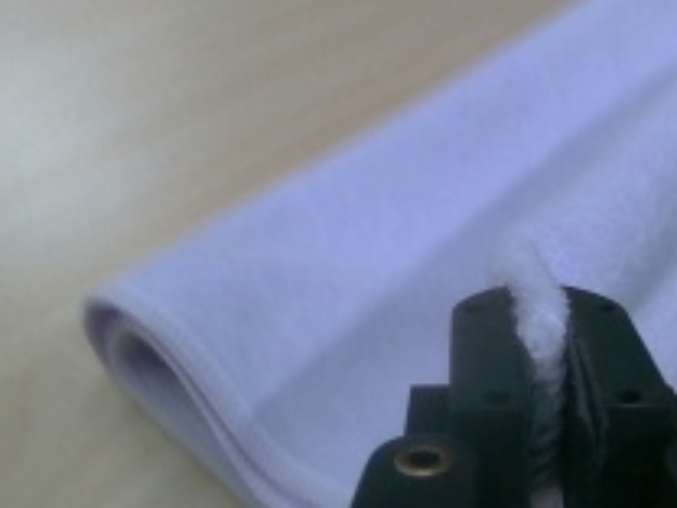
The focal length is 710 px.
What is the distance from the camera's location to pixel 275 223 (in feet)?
0.78

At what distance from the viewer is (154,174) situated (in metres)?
0.28

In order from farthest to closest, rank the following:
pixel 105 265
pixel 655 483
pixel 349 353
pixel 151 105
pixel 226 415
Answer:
pixel 151 105
pixel 105 265
pixel 349 353
pixel 226 415
pixel 655 483

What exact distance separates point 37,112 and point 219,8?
11.2 cm

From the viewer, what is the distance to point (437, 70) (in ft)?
1.14

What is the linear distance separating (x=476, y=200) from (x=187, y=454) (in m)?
0.14

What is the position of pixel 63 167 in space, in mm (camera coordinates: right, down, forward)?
(-99, -31, 283)

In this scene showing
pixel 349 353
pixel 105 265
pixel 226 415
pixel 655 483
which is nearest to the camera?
pixel 655 483

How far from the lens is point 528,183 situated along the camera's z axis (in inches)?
10.86

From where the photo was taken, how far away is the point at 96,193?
0.27 meters

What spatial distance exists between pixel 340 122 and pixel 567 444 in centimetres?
24.3

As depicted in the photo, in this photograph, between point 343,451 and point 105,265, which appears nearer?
point 343,451

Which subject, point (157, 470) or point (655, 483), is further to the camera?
point (157, 470)

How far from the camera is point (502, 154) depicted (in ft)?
0.93

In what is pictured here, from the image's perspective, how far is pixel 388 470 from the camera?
6.9cm

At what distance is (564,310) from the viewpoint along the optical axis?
9.4cm

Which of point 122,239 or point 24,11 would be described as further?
point 24,11

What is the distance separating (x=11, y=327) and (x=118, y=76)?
13.7cm

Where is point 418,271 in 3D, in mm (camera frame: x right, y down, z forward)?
(27, 6, 235)

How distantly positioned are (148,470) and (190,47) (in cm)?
21.4

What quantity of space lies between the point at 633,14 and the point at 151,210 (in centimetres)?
25.8

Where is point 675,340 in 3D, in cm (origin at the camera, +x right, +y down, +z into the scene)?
(9.5, 2.4, 18.6)

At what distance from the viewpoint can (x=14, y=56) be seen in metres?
0.33
